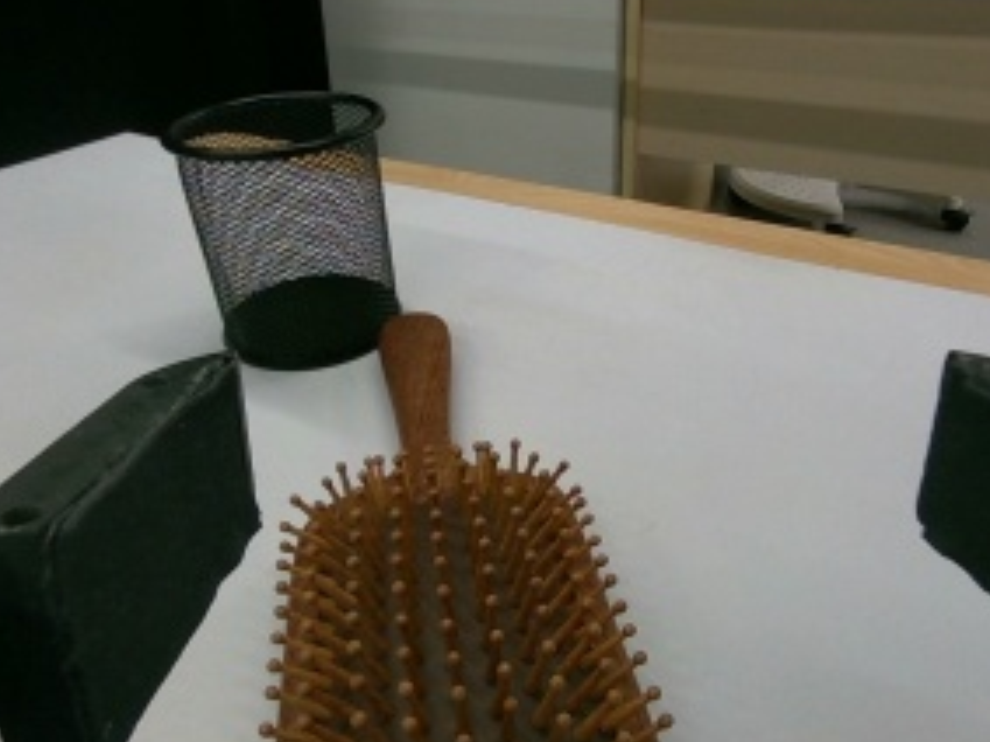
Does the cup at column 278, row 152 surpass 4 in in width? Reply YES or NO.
NO
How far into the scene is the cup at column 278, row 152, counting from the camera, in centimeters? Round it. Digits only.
28
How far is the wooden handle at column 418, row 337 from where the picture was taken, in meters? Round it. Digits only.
0.32
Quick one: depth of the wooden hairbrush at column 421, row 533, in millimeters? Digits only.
203
